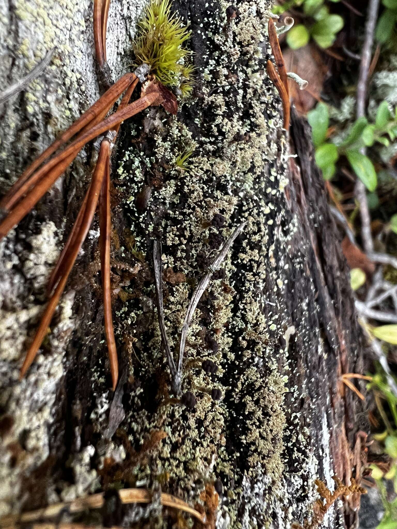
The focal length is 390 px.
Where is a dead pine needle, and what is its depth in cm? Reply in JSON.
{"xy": [279, 73], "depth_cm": 7.1}
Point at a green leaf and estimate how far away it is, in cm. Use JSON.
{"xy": [319, 123], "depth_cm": 10.8}
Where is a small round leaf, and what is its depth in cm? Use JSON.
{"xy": [363, 169], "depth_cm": 11.0}
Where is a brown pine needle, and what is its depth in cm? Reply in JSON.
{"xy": [107, 269], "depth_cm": 5.7}
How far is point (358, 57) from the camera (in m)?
0.120
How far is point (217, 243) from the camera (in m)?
0.065
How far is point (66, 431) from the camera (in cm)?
5.3
